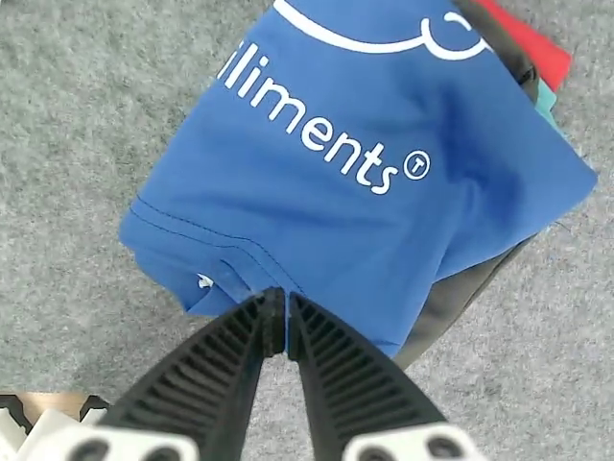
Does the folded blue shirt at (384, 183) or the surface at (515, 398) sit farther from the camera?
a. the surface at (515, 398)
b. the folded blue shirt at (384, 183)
a

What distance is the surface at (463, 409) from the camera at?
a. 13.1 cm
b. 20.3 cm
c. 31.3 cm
c

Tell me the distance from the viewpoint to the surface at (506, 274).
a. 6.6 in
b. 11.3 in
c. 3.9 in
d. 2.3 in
b

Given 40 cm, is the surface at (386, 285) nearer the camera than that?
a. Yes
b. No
a

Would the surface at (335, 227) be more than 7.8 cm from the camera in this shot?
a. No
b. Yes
b

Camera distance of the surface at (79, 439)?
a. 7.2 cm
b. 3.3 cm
a

